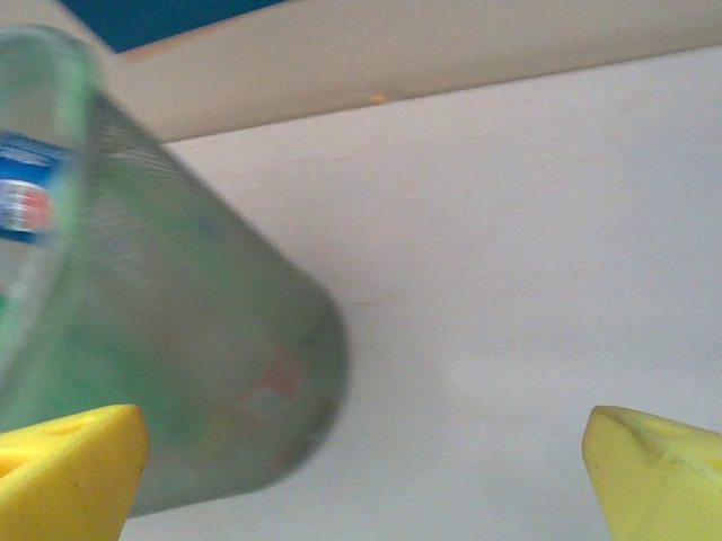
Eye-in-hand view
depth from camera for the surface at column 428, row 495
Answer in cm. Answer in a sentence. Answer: The depth is 32.3 centimeters.
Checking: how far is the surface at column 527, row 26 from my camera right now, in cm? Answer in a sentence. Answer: The depth is 39.4 centimeters.
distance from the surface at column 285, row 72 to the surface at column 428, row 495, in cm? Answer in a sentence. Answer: It's about 44.1 centimeters.
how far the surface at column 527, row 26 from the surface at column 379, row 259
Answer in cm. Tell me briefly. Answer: 24.8 centimeters or so.
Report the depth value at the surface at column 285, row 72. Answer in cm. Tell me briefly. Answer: Somewhere near 49.2 centimeters.
